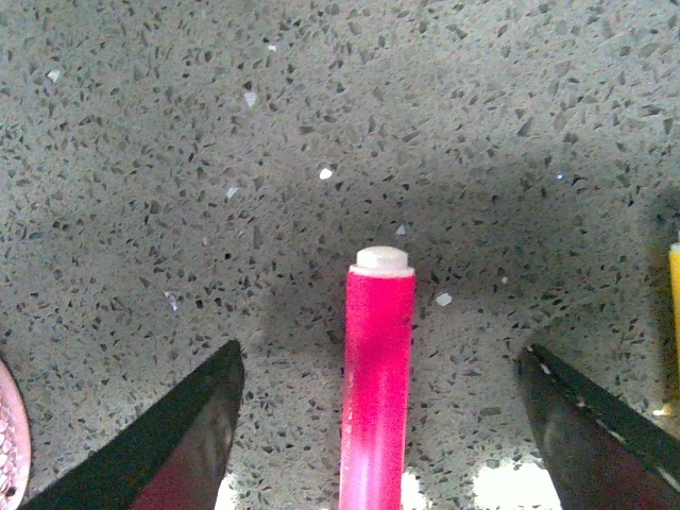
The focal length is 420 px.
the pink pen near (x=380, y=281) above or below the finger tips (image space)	Above.
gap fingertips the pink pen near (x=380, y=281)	2.0 cm.
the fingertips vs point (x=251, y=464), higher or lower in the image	Higher.
